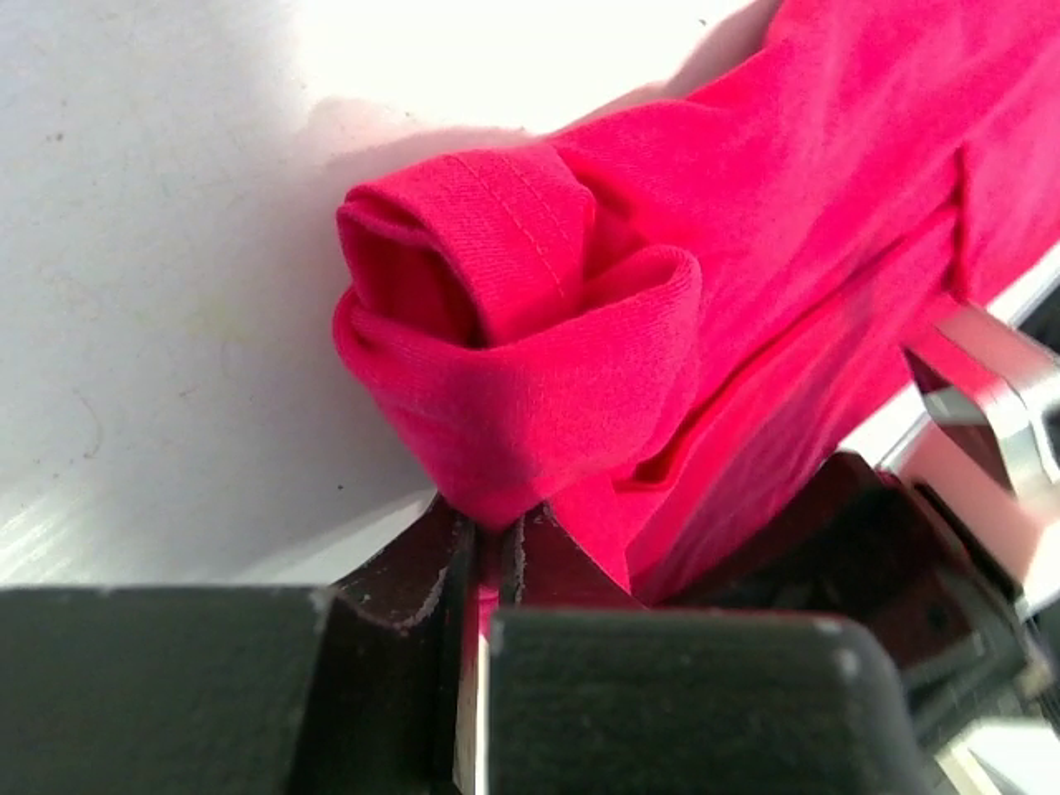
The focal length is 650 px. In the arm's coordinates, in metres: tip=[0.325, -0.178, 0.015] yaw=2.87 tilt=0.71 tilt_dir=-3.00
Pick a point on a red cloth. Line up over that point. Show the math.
Red cloth: at (631, 318)
Spot straight below the gripper: (488, 466)
Offset right in the image ≈ 0.009 m
Offset up in the image ≈ 0.049 m
Image right, in the arm's axes = (cos(yaw), sin(yaw)) = (cos(2.87), sin(2.87)) = (-0.963, 0.268)
Image up, in the arm's axes = (-sin(yaw), cos(yaw)) = (-0.268, -0.963)
Move = offset right × image right + offset up × image up = 0.009 × (-0.963, 0.268) + 0.049 × (-0.268, -0.963) = (-0.022, -0.045) m
Target = tip + move = (0.325, -0.178) + (-0.022, -0.045) = (0.303, -0.223) m
Distance to move = √((-0.022)² + (-0.045)²) = 0.050 m
Lined up already (within 0.02 m)? 0.050 ≥ 0.02, so no
